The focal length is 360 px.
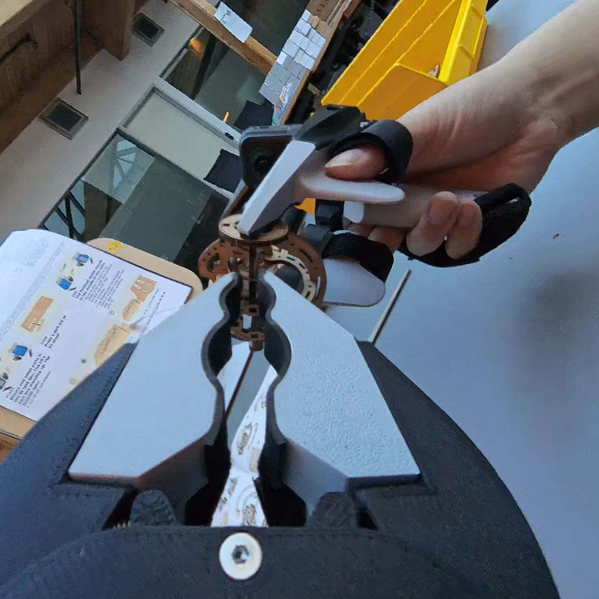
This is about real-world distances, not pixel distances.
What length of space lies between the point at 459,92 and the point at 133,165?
5248 mm

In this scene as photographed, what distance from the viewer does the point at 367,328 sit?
1.214 feet

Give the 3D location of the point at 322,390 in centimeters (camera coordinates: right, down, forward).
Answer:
(0.4, 2.1, 8.2)

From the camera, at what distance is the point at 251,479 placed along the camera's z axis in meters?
0.387

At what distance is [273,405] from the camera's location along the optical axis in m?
0.077

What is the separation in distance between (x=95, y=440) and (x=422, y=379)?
9.91 inches

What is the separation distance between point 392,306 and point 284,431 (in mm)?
297

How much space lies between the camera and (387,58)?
1.874 ft

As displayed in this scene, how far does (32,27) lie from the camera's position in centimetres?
359.1

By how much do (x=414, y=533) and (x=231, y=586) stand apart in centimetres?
3.0

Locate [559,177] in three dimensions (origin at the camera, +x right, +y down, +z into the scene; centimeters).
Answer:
(17.4, -8.2, 27.5)

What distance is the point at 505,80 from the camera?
19.7 cm

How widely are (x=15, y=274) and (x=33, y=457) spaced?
65.6 cm

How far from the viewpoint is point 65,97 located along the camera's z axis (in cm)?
424.3

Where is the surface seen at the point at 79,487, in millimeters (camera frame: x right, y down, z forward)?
(-39, 33, 57)

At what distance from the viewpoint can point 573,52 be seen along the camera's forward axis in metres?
0.191

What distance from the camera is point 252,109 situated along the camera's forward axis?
403.4cm
